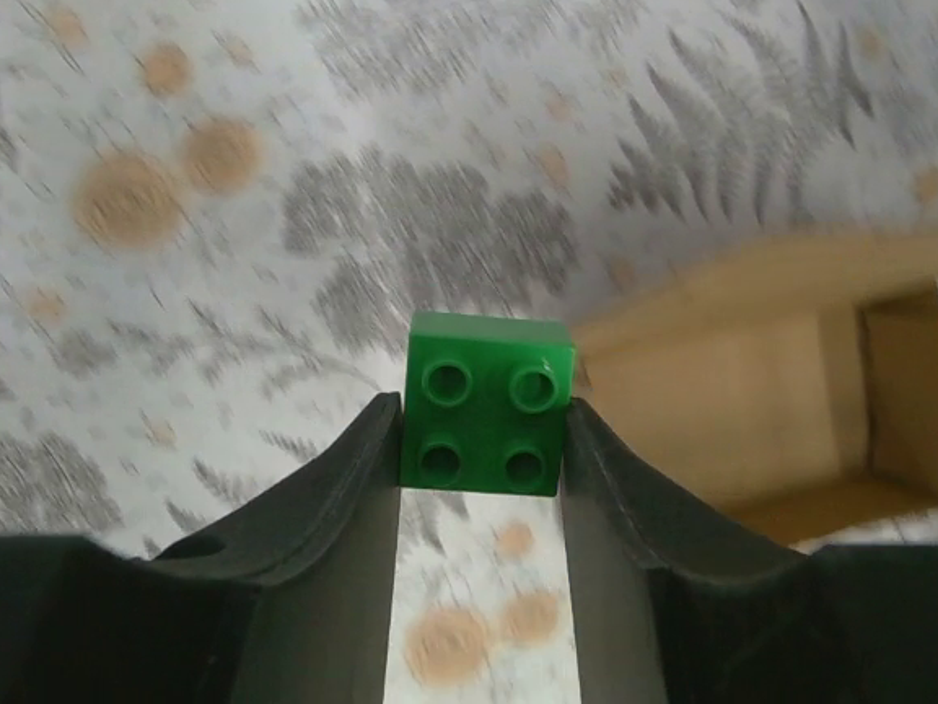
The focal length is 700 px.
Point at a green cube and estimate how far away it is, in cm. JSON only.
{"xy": [490, 365], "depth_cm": 12.9}
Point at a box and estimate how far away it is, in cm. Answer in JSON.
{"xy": [764, 369], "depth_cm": 35.2}
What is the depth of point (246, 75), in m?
0.285
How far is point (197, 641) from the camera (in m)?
0.049
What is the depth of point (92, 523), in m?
0.282
